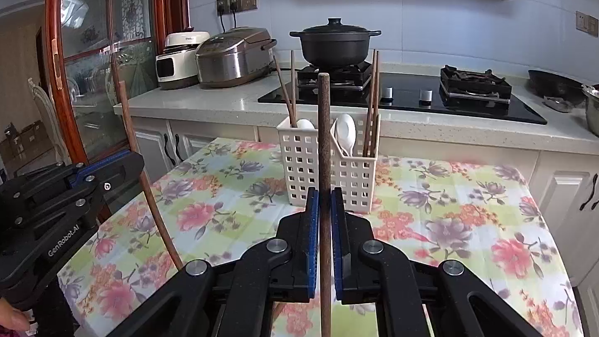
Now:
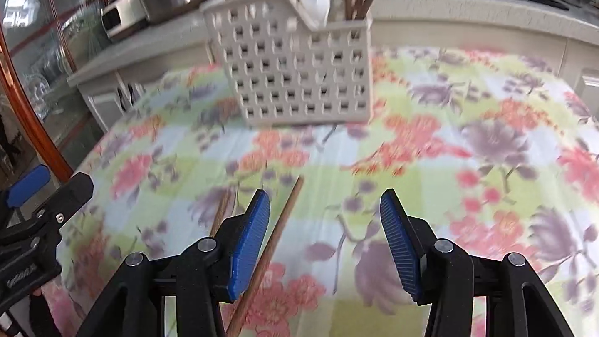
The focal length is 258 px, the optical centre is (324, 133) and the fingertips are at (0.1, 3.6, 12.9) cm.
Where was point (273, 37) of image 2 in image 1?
[319, 157]
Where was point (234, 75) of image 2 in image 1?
[288, 171]
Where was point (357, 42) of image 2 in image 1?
[367, 168]
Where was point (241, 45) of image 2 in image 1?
[298, 156]
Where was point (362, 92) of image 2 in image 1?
[366, 196]
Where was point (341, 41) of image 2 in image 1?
[358, 166]
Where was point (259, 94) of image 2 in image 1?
[302, 186]
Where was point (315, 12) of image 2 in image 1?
[345, 143]
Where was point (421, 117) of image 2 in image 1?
[402, 213]
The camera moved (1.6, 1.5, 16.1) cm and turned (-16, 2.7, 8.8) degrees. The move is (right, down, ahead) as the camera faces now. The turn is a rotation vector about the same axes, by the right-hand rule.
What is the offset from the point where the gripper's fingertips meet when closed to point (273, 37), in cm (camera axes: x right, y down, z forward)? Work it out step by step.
In image 1: (319, 157)
Lens distortion: too large to triangulate
Depth ≈ 20.9 cm
Right of the camera ≈ -4.3 cm
Down from the camera ≈ -8.3 cm
From the fingertips = (right, down, depth) - fingertips = (-4.3, -8.3, 20.9) - (0.1, 3.6, 12.9) = (-4.4, -11.9, 8.0) cm
If I closed now, would that point be between the fingertips? no
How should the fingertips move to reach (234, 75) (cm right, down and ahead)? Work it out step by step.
In image 1: (288, 171)
Lens distortion: too large to triangulate
Depth ≈ 24.0 cm
Right of the camera ≈ -8.9 cm
Down from the camera ≈ -5.7 cm
From the fingertips = (right, down, depth) - fingertips = (-8.9, -5.7, 24.0) - (0.1, 3.6, 12.9) = (-9.0, -9.3, 11.1) cm
If I closed now, would that point be between the fingertips? no
